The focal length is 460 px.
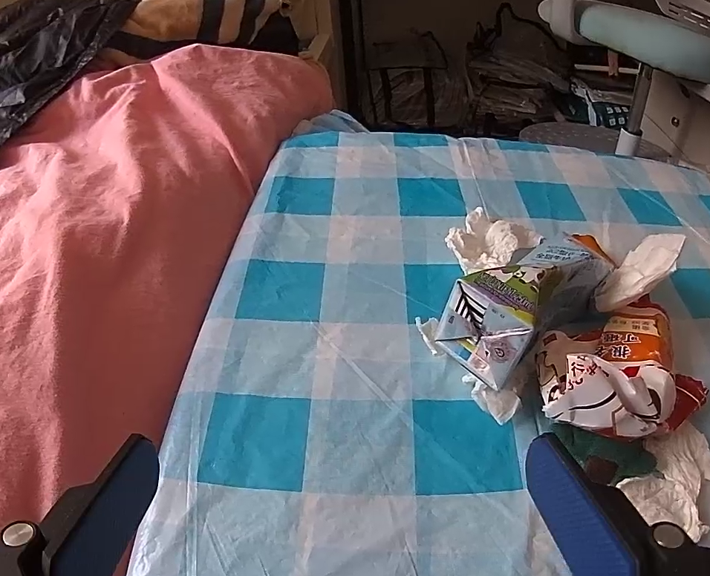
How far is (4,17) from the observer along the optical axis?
0.579 m

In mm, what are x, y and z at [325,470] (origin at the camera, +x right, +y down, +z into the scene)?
(-14, 91, 215)

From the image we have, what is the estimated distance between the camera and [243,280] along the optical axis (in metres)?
0.314

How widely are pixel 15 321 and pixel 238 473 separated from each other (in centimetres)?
16.8

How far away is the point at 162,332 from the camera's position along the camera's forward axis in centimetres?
27.4

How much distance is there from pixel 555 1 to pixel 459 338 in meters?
0.704

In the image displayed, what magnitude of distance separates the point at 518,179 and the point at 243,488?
349 mm

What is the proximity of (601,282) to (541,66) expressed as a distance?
4.439ft

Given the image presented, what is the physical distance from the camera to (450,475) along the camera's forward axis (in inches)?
8.34

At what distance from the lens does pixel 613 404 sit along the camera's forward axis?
0.561ft

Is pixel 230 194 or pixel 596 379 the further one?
pixel 230 194

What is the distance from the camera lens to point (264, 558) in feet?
0.596

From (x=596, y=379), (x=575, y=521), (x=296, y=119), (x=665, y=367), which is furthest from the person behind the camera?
(x=296, y=119)

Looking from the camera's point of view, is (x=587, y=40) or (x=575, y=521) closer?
(x=575, y=521)

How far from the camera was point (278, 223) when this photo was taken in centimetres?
36.0

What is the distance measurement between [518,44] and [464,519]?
1531 mm

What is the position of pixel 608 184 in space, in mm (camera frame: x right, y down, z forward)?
(251, -105, 396)

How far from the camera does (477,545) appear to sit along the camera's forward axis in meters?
0.184

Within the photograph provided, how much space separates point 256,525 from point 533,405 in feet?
0.528

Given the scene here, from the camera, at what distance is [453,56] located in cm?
136.8

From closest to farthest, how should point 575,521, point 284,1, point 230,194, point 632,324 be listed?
1. point 575,521
2. point 632,324
3. point 230,194
4. point 284,1

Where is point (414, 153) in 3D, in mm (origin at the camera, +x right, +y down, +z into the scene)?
(58, -132, 433)

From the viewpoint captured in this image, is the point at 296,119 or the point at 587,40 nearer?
the point at 296,119
